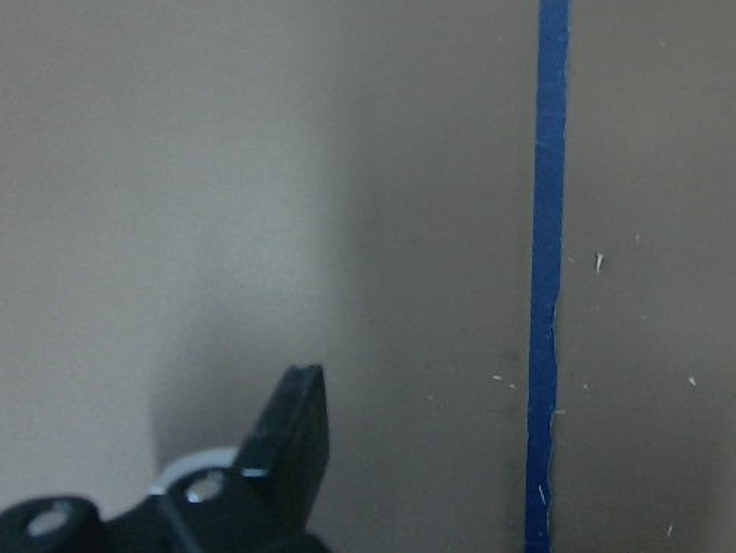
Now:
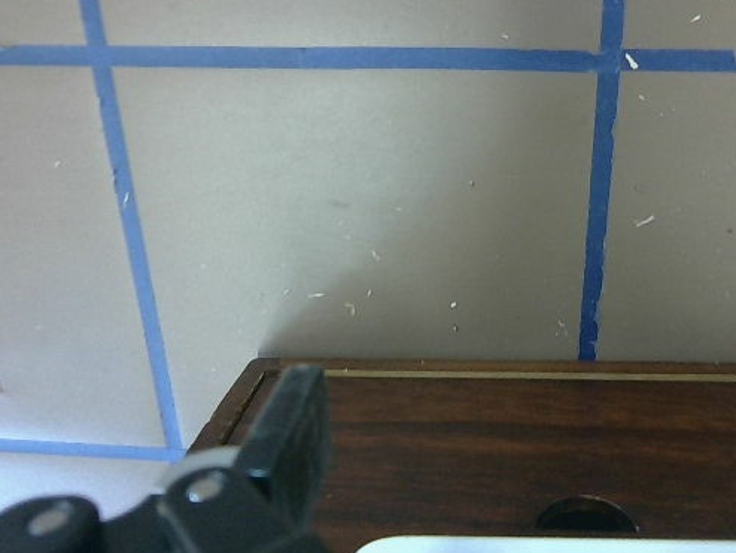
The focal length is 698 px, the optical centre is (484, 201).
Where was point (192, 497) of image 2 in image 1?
on the gripper
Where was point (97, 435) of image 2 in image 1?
out of view
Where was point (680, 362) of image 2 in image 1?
out of view
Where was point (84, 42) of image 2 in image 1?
out of view
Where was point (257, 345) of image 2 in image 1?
out of view
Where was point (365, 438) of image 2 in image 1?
out of view
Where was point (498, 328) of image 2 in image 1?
out of view
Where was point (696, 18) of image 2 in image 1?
[638, 549]
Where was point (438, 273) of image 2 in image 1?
out of view
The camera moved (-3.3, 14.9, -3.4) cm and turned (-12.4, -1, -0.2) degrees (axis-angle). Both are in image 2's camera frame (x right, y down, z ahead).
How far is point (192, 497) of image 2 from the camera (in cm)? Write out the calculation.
In image 1: it moves with the camera, so can't triangulate
Depth: about 9.4 cm
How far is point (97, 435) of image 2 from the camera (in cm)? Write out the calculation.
In image 1: out of view, so can't triangulate
Depth: about 41.2 cm
